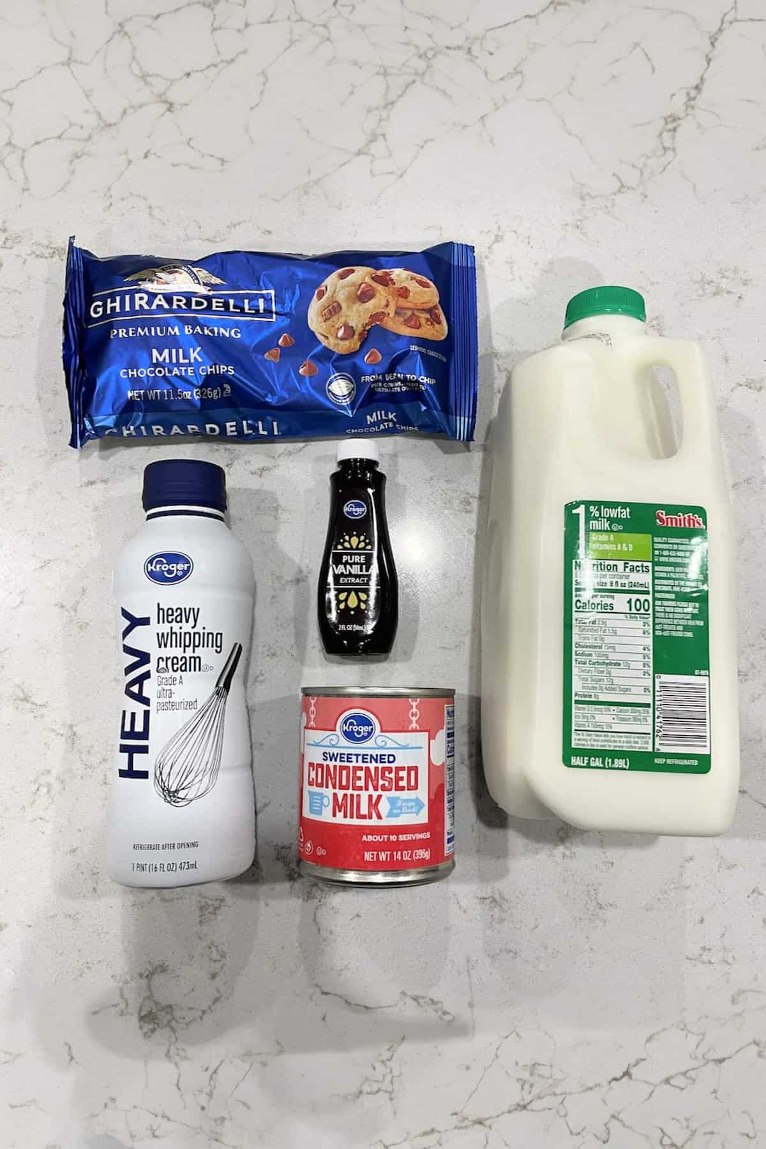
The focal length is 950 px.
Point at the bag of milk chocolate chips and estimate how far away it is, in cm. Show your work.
Location: (270, 344)
Opposite edges: (63, 347), (473, 340)
Size in the image = sqrt((473 - 63)**2 + (347 - 340)**2) = 410 px
Physical size ~ 21.7 cm
Depth = focal length * physical size / size in the image = 950 * 21.7 / 410 = 50.3 cm
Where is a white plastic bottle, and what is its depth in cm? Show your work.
Location: (611, 586)
Opposite edges: (602, 287), (616, 825)
Size in the image = sqrt((616 - 602)**2 + (825 - 287)**2) = 538 px
Physical size ~ 24.7 cm
Depth = focal length * physical size / size in the image = 950 * 24.7 / 538 = 43.6 cm
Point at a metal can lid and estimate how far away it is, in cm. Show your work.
Location: (378, 692)
Opposite edges: (301, 690), (454, 692)
Size in the image = sqrt((454 - 301)**2 + (692 - 690)**2) = 153 px
Physical size ~ 6.8 cm
Depth = focal length * physical size / size in the image = 950 * 6.8 / 153 = 42.2 cm
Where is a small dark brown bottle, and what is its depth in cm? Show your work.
Location: (357, 558)
Opposite edges: (357, 653), (360, 436)
Size in the image = sqrt((360 - 357)**2 + (653 - 436)**2) = 217 px
Physical size ~ 11.1 cm
Depth = focal length * physical size / size in the image = 950 * 11.1 / 217 = 48.6 cm
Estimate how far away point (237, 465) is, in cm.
52.1
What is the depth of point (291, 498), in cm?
52.0
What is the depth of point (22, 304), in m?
0.535
